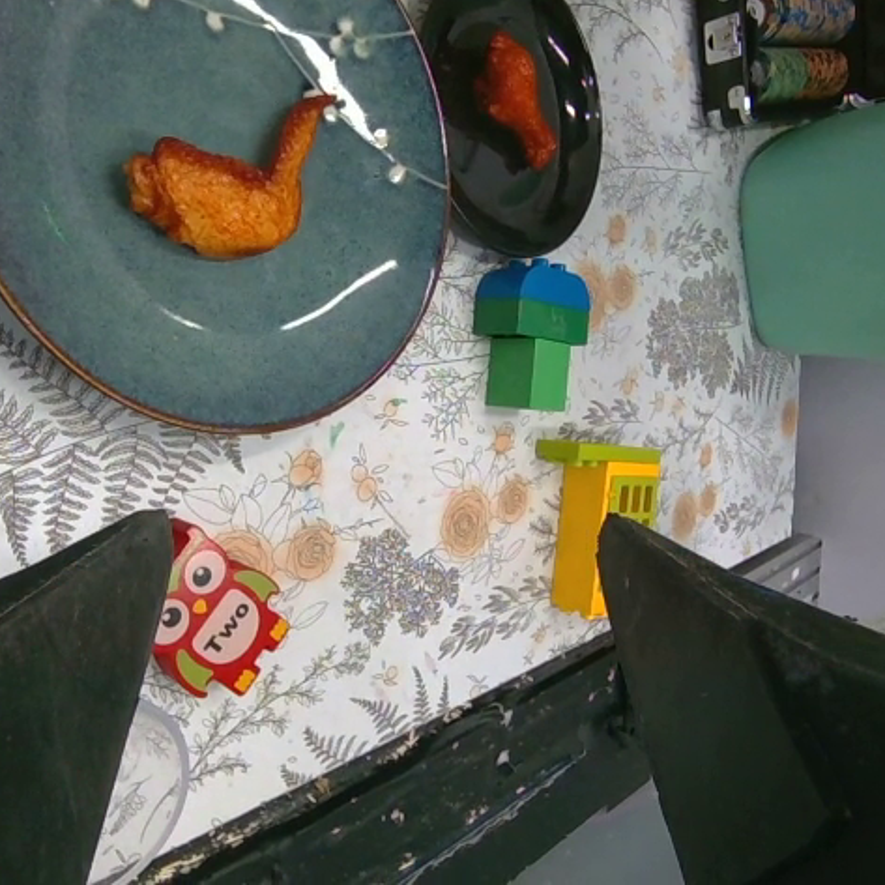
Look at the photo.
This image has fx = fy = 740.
Q: Poking the blue plate at (55, 85) so it moves toward the image's vertical centre line: left or right side?
A: left
Q: Is it false that the blue plate at (55, 85) sits left of the photo's centre?
A: no
Q: In an unaltered print of this photo, which half, left or right, should you tell a friend to check for the owl block at (216, 623)?
A: left
